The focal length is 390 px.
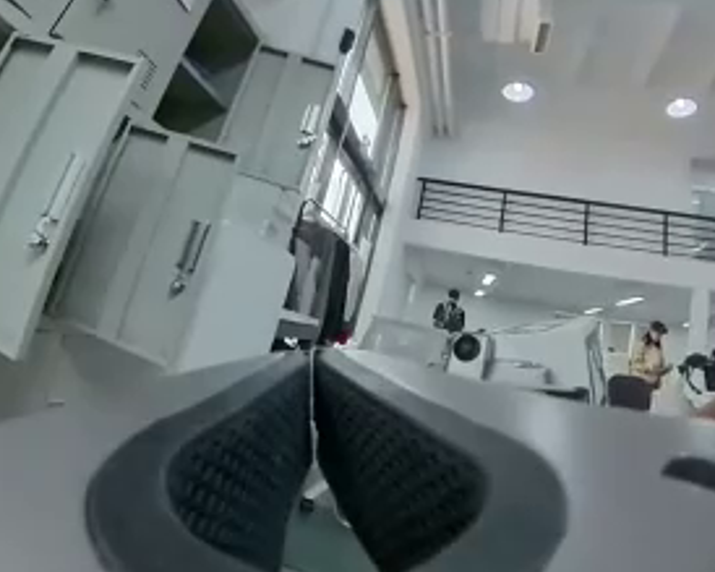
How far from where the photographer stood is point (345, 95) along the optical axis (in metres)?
3.412

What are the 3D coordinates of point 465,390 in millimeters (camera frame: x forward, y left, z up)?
(97, -26, -26)

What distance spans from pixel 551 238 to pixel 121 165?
6581 millimetres

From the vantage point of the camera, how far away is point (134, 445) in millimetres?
70

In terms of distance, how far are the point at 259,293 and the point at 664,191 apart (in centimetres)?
687.4

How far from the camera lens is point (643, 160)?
5.561 m

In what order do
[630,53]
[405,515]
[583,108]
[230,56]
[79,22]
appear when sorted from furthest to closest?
[583,108] > [630,53] > [230,56] > [79,22] > [405,515]

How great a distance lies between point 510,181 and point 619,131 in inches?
77.72

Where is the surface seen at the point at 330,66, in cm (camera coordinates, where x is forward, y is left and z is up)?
(104.9, 7.4, 65.2)

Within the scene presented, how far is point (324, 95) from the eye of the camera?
3.418 feet

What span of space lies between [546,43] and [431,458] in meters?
5.637

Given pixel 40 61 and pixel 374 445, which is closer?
pixel 374 445

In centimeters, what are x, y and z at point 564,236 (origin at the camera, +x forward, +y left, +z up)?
(611.0, -337.1, 66.7)

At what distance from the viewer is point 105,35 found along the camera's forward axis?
0.532 meters

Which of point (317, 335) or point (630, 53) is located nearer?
point (317, 335)

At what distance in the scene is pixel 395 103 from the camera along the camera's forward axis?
5.517 m

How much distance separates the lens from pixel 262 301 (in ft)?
4.374

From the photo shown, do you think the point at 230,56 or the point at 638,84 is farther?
the point at 638,84

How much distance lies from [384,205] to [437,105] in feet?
6.591

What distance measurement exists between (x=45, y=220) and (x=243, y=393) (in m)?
0.484

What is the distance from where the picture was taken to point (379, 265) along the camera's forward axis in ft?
18.725

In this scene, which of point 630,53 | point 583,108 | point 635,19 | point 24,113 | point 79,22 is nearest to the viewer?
point 24,113

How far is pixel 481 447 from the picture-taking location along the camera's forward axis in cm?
7.6
